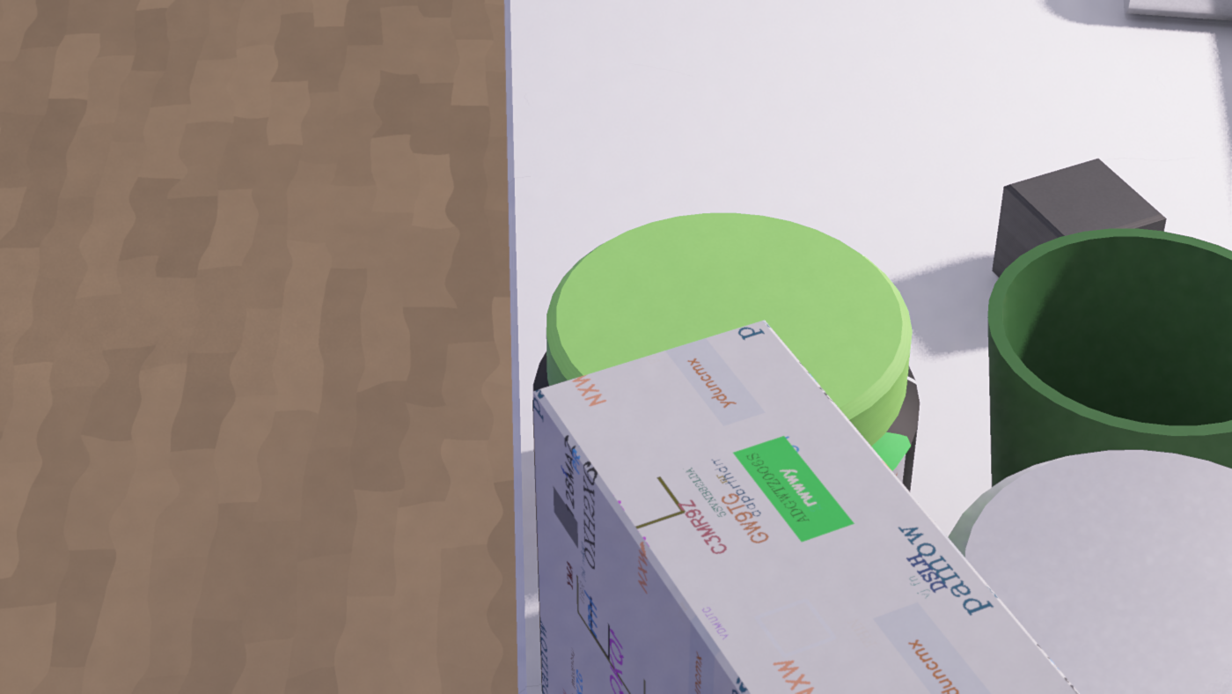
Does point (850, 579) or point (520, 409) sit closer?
point (850, 579)

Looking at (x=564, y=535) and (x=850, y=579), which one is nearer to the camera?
(x=850, y=579)

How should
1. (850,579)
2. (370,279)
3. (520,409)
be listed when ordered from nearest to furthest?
(850,579), (520,409), (370,279)

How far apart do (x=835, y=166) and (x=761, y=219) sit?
210mm

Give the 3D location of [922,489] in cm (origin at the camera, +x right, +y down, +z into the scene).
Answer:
(7.6, 3.5, 54.3)

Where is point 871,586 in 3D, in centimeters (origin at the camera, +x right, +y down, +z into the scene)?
(3.3, 3.1, 28.2)

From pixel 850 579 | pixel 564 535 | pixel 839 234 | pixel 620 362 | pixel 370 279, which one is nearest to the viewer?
pixel 850 579

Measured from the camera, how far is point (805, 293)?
427 millimetres

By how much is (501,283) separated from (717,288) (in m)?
1.361

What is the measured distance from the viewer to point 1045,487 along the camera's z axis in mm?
383

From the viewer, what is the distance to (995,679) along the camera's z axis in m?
0.270

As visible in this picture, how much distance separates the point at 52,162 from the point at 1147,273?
1.558m

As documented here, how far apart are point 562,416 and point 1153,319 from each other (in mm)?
227

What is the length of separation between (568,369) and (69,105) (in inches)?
65.44

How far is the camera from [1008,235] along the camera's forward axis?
1.956 feet

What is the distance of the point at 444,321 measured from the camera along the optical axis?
1746mm

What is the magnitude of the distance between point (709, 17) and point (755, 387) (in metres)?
0.419

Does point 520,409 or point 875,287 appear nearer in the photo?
point 875,287

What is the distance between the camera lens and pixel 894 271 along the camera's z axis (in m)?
0.611

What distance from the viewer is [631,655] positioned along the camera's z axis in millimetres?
305

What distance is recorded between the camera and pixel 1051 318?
49.1 centimetres

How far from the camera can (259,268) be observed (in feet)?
5.903

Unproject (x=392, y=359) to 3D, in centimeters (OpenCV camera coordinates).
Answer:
(-17.4, 1.0, 170.9)
